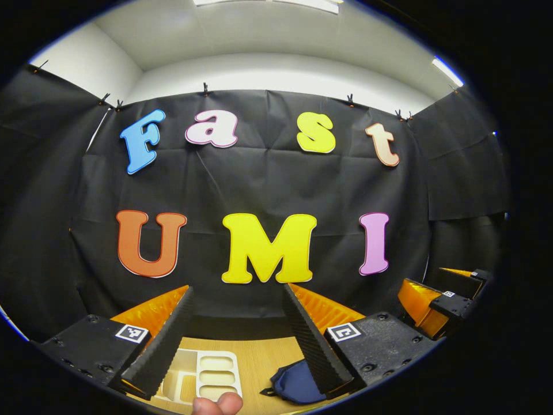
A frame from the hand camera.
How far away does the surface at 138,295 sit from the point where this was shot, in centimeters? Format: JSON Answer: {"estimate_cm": 45}
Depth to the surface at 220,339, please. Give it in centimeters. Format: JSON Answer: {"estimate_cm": 50}
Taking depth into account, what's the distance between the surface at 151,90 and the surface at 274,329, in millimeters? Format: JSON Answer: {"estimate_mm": 1514}
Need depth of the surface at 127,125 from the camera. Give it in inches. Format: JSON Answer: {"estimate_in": 21}
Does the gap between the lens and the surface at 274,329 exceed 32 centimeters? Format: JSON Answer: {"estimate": true}
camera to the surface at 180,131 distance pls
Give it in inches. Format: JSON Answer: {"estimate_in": 24}
